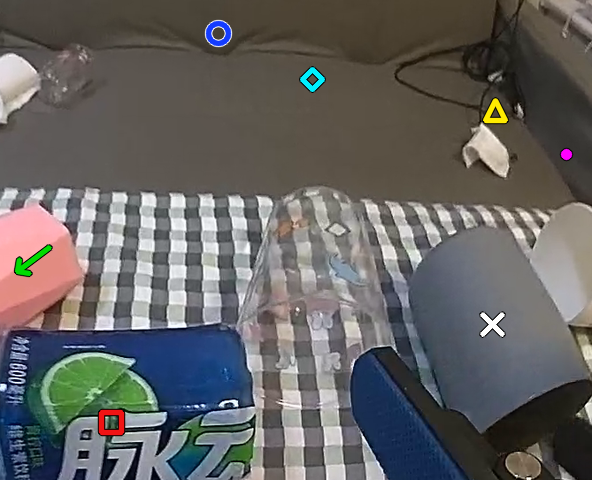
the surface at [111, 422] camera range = 16.9 cm
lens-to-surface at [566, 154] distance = 87.9 cm
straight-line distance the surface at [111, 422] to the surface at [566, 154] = 92.1 cm
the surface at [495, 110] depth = 97.5 cm
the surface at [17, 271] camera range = 22.4 cm
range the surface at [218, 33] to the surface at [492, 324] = 87.5 cm
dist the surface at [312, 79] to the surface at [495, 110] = 35.9 cm
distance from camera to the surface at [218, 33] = 96.9 cm
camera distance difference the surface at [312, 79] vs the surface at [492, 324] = 70.9 cm
